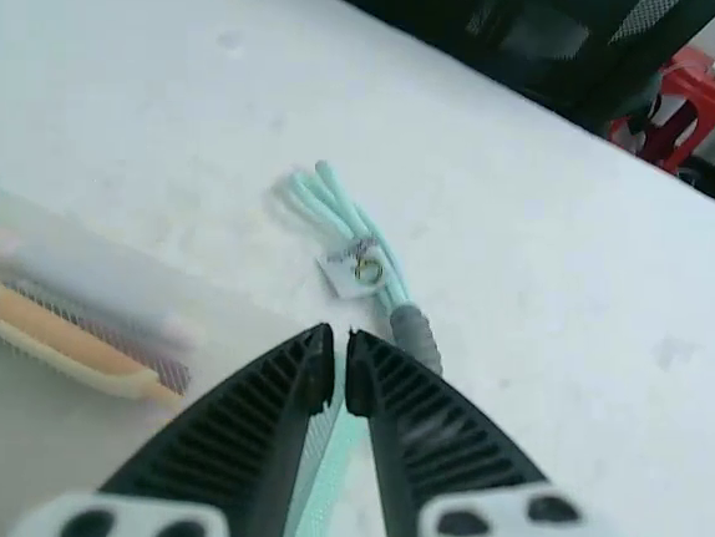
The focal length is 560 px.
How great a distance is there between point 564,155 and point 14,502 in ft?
1.125

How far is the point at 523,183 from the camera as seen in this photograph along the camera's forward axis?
0.334 m

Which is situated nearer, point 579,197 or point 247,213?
point 247,213

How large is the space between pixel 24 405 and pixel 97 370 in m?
0.025

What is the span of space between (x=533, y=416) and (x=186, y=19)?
283 millimetres

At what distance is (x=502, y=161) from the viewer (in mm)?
342

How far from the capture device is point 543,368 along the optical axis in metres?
0.254

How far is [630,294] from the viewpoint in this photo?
0.303m

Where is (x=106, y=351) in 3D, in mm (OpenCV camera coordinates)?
(-82, 27, 189)

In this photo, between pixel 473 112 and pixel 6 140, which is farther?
pixel 473 112

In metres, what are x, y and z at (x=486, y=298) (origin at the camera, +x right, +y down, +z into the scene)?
(0.062, 0.014, 0.269)

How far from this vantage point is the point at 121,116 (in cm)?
26.8

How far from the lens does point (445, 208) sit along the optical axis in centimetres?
29.9

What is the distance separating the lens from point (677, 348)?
0.289m

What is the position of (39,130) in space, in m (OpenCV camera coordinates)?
(-0.138, -0.060, 0.249)

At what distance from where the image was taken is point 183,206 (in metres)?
0.253

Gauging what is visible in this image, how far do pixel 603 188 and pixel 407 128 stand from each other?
0.136m

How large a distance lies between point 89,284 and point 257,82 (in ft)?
0.502

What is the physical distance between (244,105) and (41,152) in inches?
3.93

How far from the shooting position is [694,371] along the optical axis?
28.3cm

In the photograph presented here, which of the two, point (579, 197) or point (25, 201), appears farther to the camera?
point (579, 197)
